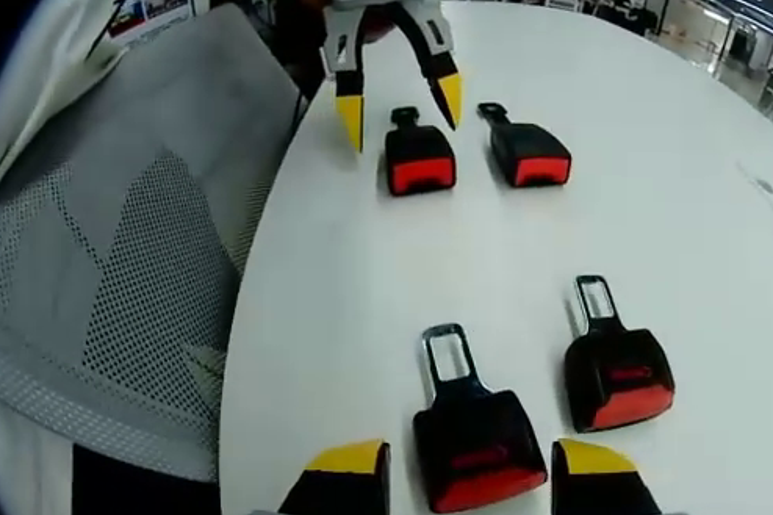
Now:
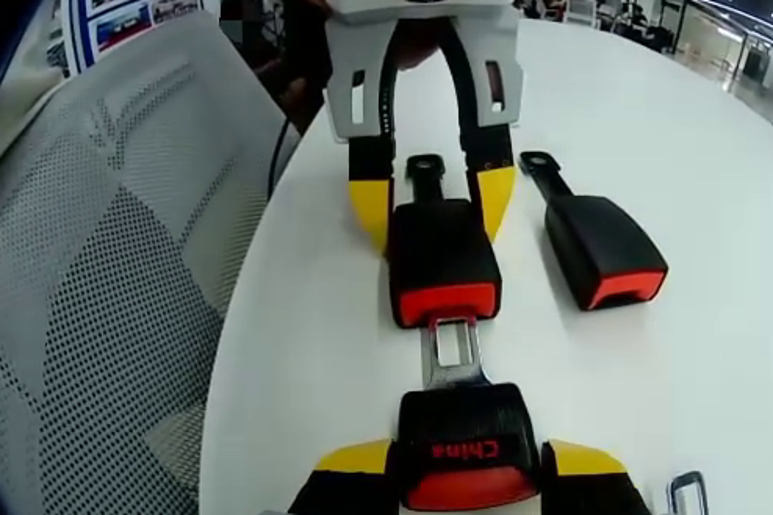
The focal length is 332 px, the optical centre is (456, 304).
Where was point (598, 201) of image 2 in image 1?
[528, 125]
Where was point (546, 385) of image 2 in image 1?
[484, 227]
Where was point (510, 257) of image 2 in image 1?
[463, 162]
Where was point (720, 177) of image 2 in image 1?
[658, 122]
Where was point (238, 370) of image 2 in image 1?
[271, 234]
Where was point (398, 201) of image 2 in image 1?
[386, 135]
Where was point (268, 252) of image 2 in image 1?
[291, 170]
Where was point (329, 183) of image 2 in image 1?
[334, 128]
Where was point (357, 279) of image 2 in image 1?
[357, 177]
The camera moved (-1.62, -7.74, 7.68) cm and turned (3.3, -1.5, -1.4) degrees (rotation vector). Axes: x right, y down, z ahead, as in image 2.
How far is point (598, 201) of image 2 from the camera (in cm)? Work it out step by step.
In image 1: (528, 125)
Lens distortion: too large to triangulate
Estimated depth: about 18.3 cm
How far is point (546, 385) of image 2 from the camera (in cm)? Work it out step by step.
In image 1: (484, 227)
Lens distortion: small
Corrected for the turn = (484, 227) rotated by (-3.3, 1.5, 1.4) degrees = (494, 248)
Parallax in y = 248 - 385 = -137 px
Pixels from centre = 248 - 304 = -56 px
Depth = (focal length * move down - pixels from centre * move ahead) / parallax = (332 * (-7.74) - (-56) * 7.68) / (-137) = (-2569.68 - (-430.08)) / (-137) = -2139.6 / (-137) = 15.6 cm
